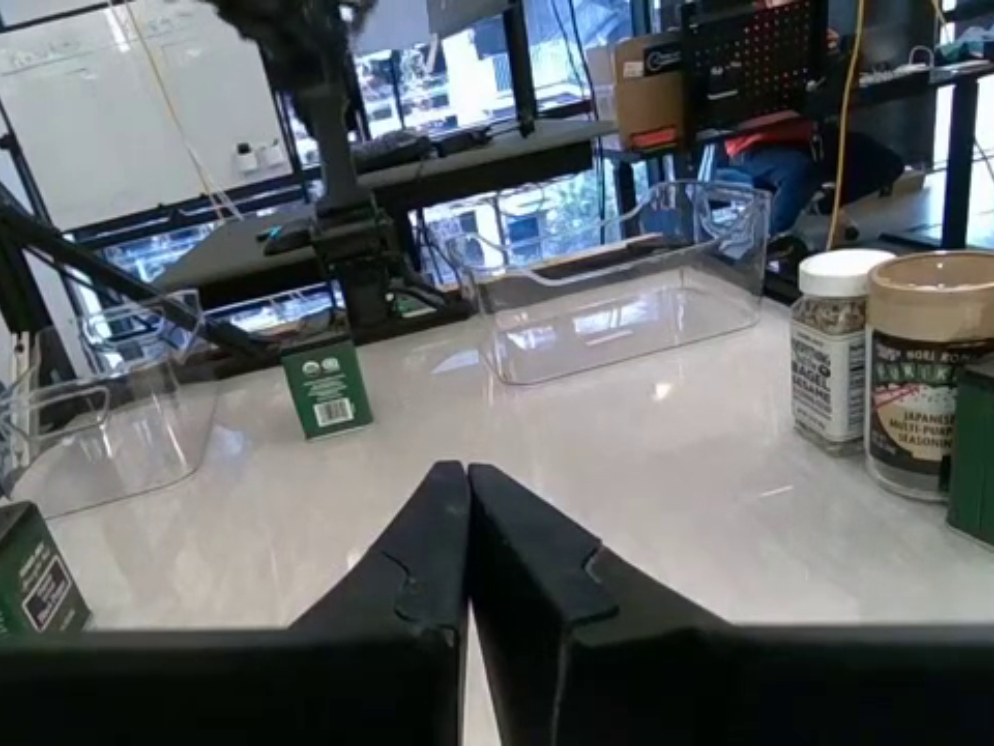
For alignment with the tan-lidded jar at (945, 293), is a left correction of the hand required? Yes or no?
No

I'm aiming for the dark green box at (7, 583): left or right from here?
left

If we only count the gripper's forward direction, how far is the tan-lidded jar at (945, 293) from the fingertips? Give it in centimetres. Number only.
18.4

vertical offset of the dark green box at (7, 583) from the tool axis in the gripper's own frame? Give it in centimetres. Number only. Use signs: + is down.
15.0

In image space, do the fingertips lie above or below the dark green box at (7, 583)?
Above

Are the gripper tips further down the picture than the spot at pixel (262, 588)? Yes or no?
No

